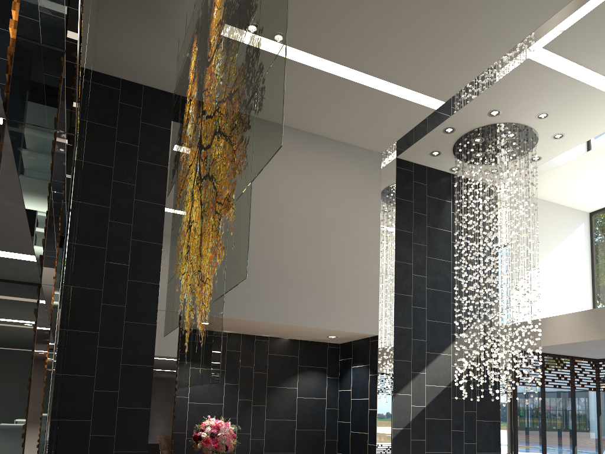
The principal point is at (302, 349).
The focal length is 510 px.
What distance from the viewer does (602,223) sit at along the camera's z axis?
10.6 m

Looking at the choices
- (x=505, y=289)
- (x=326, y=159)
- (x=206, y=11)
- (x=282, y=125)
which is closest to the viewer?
(x=282, y=125)

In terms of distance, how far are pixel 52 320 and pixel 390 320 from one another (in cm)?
660

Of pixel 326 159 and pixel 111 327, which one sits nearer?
pixel 111 327

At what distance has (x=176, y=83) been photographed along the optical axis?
5.99 m

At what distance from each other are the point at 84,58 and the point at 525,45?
18.6 ft

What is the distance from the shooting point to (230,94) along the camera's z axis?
355 centimetres

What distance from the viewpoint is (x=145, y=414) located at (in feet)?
21.8

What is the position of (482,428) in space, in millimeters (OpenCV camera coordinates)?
(3196, 1395, 9021)

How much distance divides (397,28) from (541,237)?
580 centimetres

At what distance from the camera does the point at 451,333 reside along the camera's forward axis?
8940 mm

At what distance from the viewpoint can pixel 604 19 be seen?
18.5ft

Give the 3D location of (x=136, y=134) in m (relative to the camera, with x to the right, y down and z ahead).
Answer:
(-2.28, -2.94, 6.97)

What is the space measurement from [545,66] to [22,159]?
21.4 feet

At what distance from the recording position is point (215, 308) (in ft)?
11.2

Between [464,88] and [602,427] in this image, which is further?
[602,427]

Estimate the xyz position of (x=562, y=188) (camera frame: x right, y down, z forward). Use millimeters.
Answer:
(4977, -3076, 9764)

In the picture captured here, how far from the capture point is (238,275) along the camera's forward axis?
9.84 feet

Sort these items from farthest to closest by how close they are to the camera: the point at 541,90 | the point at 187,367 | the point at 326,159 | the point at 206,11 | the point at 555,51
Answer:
the point at 326,159 → the point at 541,90 → the point at 555,51 → the point at 206,11 → the point at 187,367

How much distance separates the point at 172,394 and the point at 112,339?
3.45 ft

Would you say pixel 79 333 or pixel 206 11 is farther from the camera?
pixel 79 333

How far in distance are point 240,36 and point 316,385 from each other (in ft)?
21.0

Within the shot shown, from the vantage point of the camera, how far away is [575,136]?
26.1 feet
